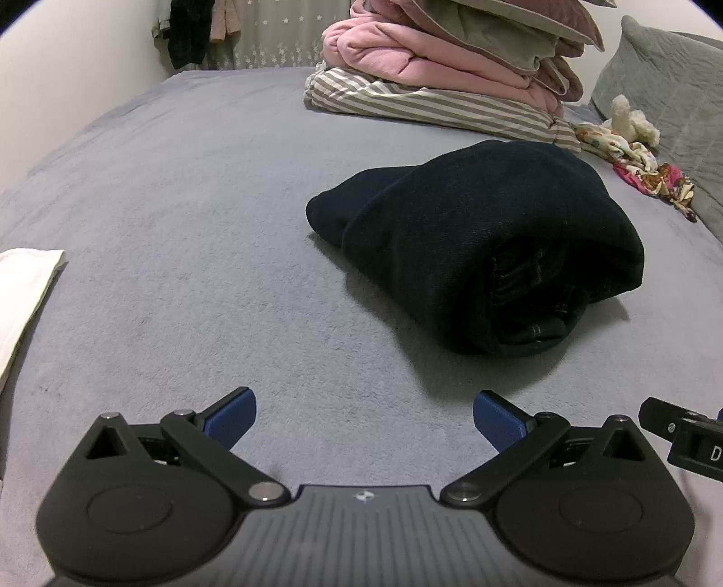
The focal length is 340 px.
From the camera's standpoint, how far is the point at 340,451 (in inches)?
7.63

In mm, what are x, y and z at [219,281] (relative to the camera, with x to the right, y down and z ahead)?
(-129, -27, 282)

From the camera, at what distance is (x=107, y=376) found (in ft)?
0.680

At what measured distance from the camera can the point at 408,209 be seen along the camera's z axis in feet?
0.660

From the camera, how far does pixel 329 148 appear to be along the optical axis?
492 millimetres

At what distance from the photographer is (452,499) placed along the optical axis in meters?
0.058

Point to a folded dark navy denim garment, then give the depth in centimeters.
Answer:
[479, 244], 16.0 centimeters

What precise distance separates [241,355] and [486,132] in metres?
0.680

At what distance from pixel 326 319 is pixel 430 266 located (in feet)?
0.353

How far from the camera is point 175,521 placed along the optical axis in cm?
4.5

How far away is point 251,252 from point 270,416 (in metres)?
0.170

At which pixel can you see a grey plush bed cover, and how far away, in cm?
(190,235), 32.5 cm

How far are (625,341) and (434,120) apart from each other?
56.6 cm

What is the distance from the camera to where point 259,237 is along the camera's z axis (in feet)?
1.072

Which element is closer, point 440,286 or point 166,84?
point 440,286

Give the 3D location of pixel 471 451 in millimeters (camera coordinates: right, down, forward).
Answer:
(70, 90, 197)

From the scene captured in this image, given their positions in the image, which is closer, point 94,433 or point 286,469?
point 94,433

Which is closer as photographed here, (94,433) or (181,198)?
(94,433)

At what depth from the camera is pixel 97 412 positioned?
18.7cm
